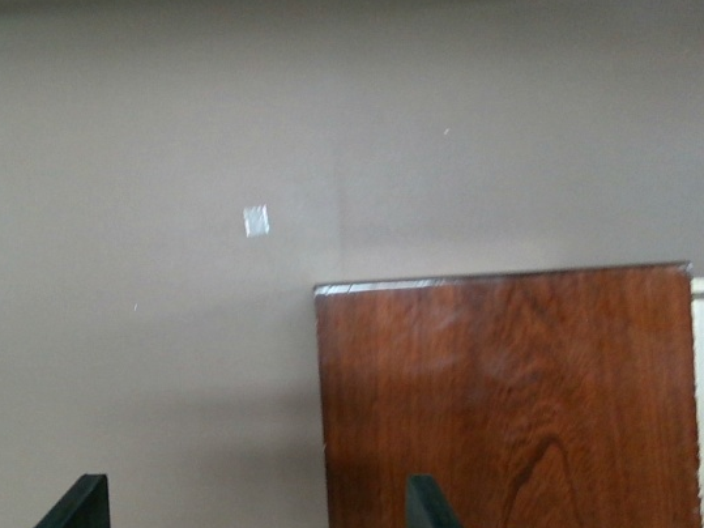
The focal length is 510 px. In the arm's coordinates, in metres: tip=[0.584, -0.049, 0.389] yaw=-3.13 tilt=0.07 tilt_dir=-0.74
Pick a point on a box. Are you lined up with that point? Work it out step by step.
Box: at (508, 421)
Where the gripper would land: (300, 338)
Gap right in the picture ≈ 0.149 m
Gap up in the picture ≈ -0.035 m
Picture right, in the arm's axes = (cos(yaw), sin(yaw)) = (cos(-3.13), sin(-3.13)) = (-1.000, -0.012)
Picture up, in the arm's axes = (-sin(yaw), cos(yaw)) = (0.012, -1.000)
Move = gap right · picture right + gap up · picture up = 0.149 · (-1.000, -0.012) + (-0.035) · (0.012, -1.000) = (-0.149, 0.033) m
New position = tip + move = (0.584, -0.049) + (-0.149, 0.033) = (0.435, -0.016) m
Distance to move = √((-0.149)² + 0.033²) = 0.153 m
Lined up (within 0.02 m)? 0.153 ≥ 0.02, so no
